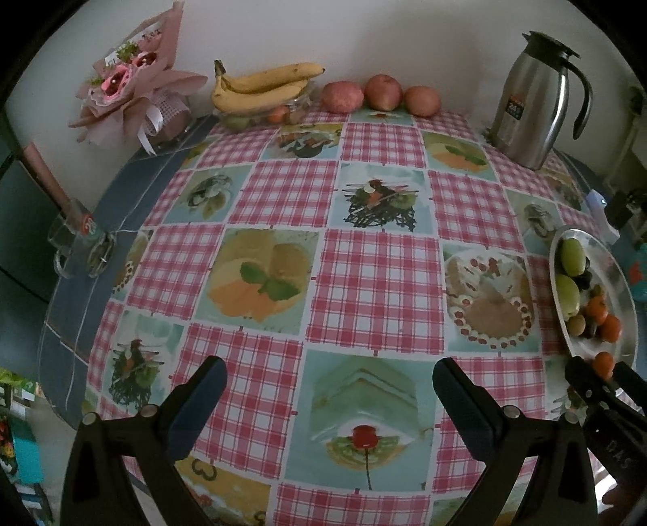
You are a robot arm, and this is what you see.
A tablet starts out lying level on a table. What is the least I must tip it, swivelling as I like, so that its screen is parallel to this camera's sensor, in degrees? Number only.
31
